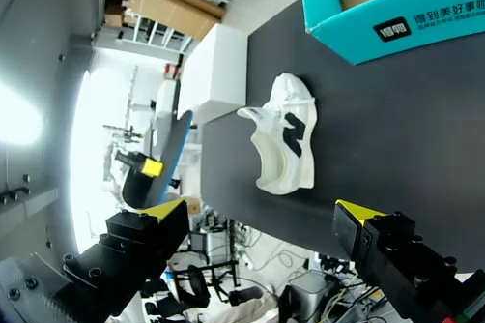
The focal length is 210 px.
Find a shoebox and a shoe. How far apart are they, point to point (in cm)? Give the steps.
Shoebox: at (406, 15), depth ~ 20.8 cm
Shoe: at (284, 145), depth ~ 41.6 cm
Gap in the image plane ~ 25.7 cm
Depth gap = 41.6 - 20.8 = 20.8 cm
Straight-line distance = sqrt(gap in the image plane**2 + depth gap**2) = sqrt(25.7**2 + 20.8**2) = 33.1 cm
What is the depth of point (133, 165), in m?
0.334
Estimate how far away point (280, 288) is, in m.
1.383
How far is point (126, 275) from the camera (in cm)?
4.5
